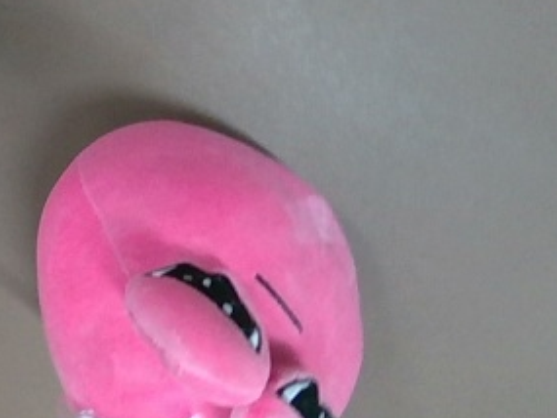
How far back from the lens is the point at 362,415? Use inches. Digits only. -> 19.5
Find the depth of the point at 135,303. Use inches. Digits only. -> 11.0
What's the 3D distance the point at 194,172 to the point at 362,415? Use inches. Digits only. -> 8.9
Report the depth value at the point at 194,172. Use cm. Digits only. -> 34.8
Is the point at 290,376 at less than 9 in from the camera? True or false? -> False
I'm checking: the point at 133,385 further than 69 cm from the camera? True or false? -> False
